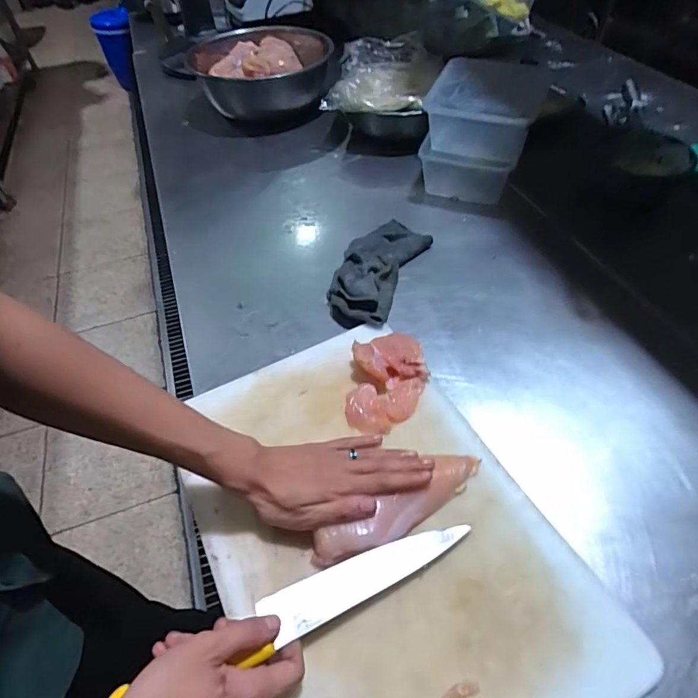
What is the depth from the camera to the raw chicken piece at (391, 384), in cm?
53.9
